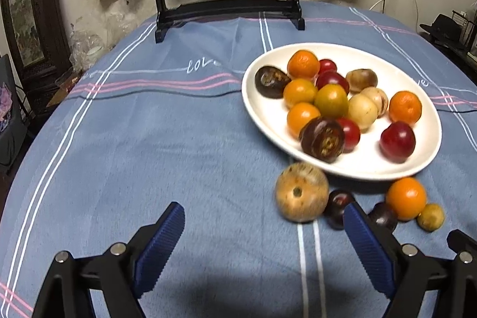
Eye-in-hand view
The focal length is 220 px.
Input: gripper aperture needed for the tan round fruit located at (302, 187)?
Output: I'd put it at 42 millimetres.
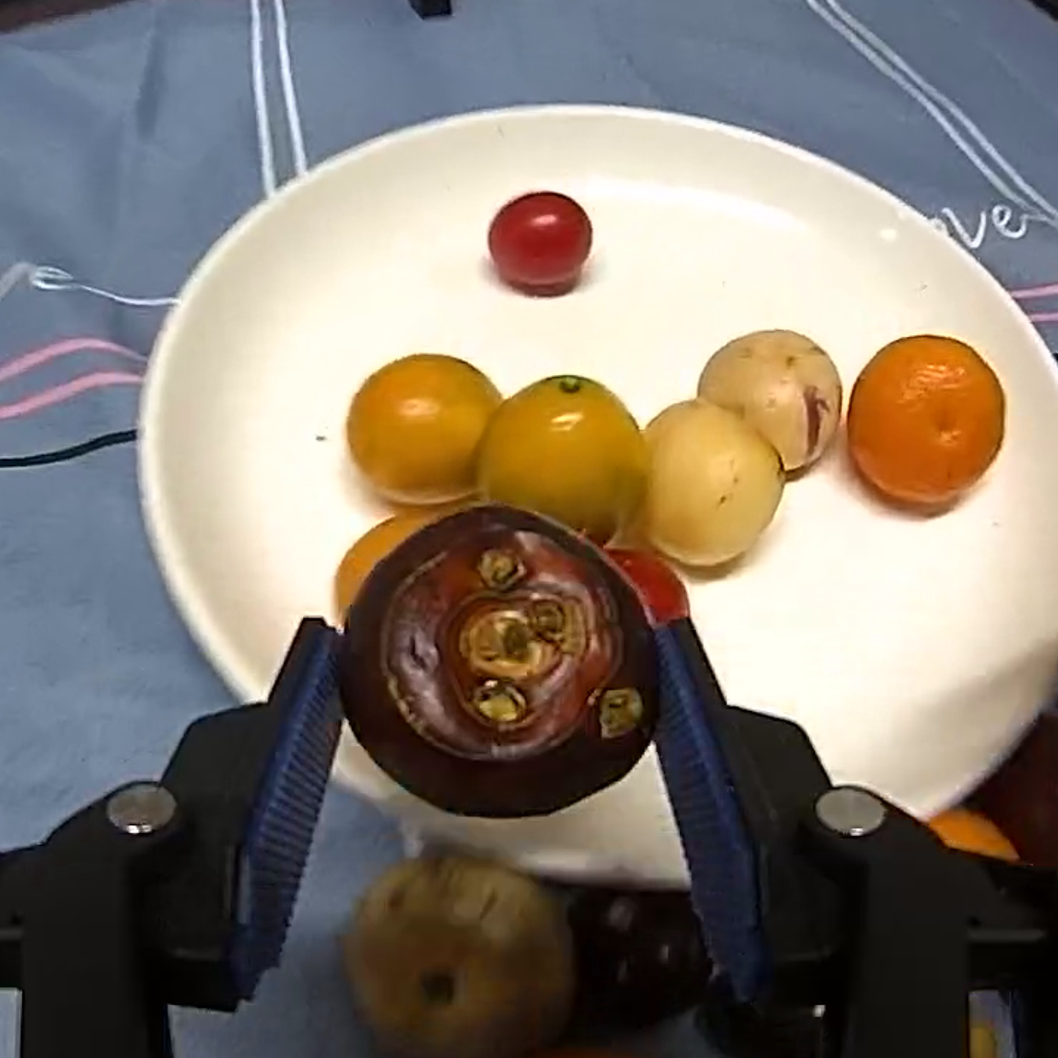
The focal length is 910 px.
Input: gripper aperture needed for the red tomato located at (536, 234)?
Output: I'd put it at 30 millimetres.
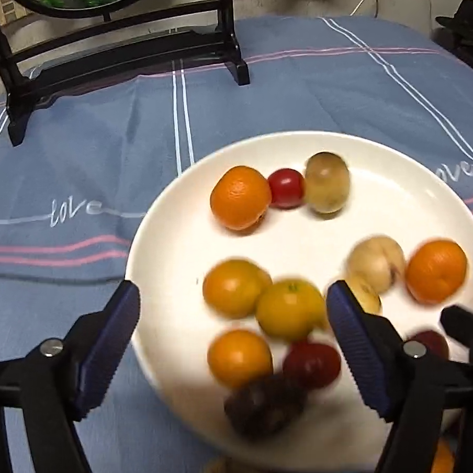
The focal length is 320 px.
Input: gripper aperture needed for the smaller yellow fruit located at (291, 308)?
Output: I'd put it at 36 millimetres.
